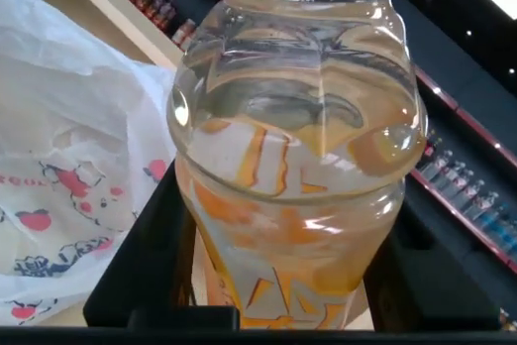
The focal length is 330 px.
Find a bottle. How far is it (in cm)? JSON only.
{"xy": [430, 172], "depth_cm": 181.3}
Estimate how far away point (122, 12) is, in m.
0.503
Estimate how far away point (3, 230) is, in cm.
30.2
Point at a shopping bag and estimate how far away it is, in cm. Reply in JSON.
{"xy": [53, 147], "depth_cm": 43.0}
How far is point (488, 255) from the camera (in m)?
1.841
